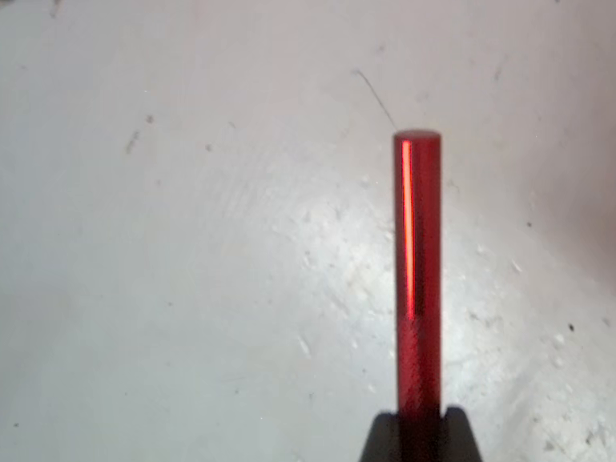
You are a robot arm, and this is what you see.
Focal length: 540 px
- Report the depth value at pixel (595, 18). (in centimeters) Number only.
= 11.4
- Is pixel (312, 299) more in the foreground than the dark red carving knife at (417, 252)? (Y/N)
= N
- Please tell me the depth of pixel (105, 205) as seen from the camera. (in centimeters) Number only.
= 21.8
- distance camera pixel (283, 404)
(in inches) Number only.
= 7.6
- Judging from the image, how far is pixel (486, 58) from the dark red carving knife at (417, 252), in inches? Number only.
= 2.8
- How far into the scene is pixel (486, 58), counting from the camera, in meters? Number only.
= 0.131
